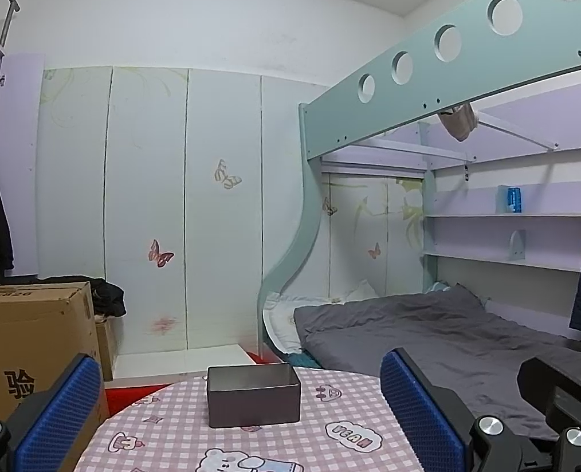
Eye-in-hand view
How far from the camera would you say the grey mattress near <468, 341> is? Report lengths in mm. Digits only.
1293
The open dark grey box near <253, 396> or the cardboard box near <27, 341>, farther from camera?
cardboard box
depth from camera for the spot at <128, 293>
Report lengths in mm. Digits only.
1560
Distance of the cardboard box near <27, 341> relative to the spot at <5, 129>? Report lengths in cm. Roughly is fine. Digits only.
109
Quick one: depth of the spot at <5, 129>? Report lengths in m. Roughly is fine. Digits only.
1.21
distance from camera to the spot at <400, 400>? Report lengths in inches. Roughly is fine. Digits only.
4
